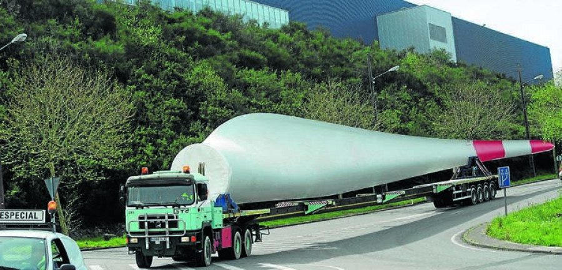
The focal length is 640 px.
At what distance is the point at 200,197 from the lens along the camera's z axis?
1794 cm

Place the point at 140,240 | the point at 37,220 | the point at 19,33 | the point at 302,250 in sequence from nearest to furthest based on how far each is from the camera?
the point at 37,220 → the point at 140,240 → the point at 302,250 → the point at 19,33

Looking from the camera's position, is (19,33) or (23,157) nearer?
(23,157)

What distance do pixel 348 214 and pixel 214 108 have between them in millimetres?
12492

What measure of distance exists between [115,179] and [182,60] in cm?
1469

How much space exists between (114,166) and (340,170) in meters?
18.1

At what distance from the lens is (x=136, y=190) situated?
17969 mm

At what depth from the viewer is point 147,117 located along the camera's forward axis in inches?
1677

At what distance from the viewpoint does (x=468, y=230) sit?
23.5 meters

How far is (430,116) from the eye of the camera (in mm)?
66125

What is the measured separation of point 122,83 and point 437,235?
27.1m

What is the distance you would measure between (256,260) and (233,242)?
1.28m

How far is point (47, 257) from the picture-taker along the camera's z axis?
26.3 ft

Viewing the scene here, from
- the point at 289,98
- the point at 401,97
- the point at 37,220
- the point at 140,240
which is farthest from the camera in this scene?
the point at 401,97

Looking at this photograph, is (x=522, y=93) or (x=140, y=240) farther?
(x=522, y=93)

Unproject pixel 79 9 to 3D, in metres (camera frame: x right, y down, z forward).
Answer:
(-16.81, -10.50, 53.25)

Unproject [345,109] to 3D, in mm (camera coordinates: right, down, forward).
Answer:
(4867, -1951, 48031)

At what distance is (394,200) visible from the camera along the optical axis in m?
27.6

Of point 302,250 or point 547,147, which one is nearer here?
point 302,250

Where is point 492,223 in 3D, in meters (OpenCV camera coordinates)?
(7.69, 3.21, 23.20)

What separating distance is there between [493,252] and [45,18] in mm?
43226

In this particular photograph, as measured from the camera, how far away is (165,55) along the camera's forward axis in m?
49.5

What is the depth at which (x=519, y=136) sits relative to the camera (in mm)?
71688
